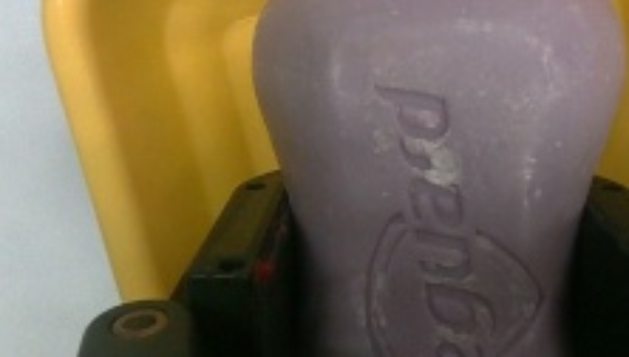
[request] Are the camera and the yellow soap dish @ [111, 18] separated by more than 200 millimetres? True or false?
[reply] false
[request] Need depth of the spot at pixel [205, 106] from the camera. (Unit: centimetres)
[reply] about 10.4 centimetres
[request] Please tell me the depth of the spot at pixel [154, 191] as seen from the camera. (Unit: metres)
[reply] about 0.091 metres
